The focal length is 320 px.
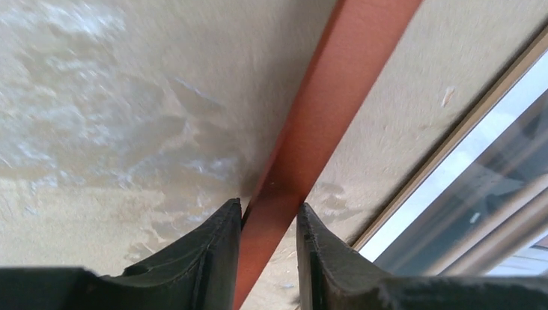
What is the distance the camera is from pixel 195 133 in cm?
13.0

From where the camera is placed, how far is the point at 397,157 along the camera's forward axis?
154 mm

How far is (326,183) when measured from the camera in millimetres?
160

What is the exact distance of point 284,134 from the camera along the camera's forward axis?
0.373 ft

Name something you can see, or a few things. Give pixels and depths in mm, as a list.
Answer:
- rail (338, 90): 104 mm

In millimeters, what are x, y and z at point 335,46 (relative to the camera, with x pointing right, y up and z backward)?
(19, 32, -95)

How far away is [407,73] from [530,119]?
7.0 cm

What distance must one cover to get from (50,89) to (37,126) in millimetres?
18

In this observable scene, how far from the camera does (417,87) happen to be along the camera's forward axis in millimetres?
126

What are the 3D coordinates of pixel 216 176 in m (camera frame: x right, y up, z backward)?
(-0.026, -0.010, -0.148)

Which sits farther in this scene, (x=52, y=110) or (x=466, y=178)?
(x=466, y=178)

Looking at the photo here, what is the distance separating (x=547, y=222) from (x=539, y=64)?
0.137 m

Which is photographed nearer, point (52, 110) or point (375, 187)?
point (52, 110)

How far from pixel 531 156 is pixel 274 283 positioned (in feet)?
0.574

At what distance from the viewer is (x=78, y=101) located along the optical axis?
0.114 metres

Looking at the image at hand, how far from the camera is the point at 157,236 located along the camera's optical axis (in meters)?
0.174

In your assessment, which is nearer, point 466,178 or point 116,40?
point 116,40

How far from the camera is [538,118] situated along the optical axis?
0.141 m
